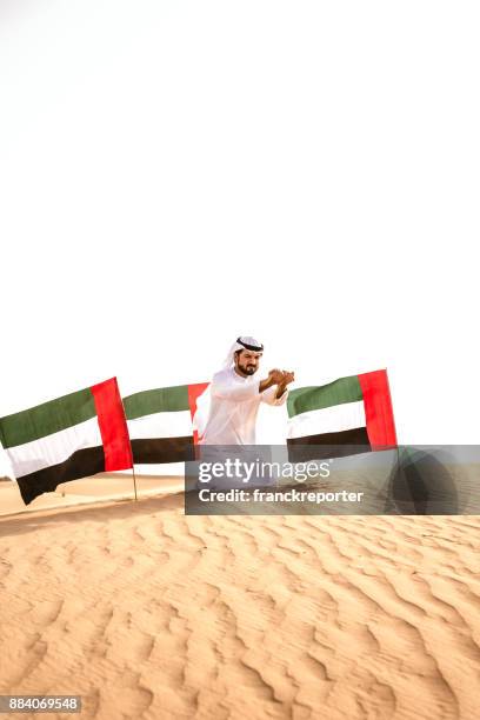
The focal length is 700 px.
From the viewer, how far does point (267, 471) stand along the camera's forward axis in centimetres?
840

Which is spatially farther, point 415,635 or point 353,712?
point 415,635

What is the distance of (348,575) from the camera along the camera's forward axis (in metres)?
4.75

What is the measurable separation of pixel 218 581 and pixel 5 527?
126 inches

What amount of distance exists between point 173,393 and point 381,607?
22.1 ft

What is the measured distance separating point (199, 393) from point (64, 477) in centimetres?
302

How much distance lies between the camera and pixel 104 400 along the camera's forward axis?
832 cm

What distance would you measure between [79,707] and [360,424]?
22.2ft

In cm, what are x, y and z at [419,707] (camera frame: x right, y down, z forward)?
(77, 150, 301)

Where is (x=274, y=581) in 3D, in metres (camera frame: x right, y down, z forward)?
(0.23, 1.47, 4.62)

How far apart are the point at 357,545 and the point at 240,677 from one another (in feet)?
8.32

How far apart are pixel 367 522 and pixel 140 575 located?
274 centimetres

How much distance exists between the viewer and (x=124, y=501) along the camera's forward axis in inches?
333

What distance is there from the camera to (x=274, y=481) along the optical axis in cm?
849

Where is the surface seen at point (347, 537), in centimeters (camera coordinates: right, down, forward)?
(93, 152, 602)

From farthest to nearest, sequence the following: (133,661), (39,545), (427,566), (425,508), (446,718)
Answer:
(425,508)
(39,545)
(427,566)
(133,661)
(446,718)

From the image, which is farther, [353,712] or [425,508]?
[425,508]

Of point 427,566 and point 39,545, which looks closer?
point 427,566

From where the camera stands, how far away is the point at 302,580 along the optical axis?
4.64 m

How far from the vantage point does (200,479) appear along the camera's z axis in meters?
8.23

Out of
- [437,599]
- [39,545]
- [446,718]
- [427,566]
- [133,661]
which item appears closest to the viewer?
[446,718]

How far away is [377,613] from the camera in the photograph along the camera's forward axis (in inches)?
158

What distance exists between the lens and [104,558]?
5.35 metres
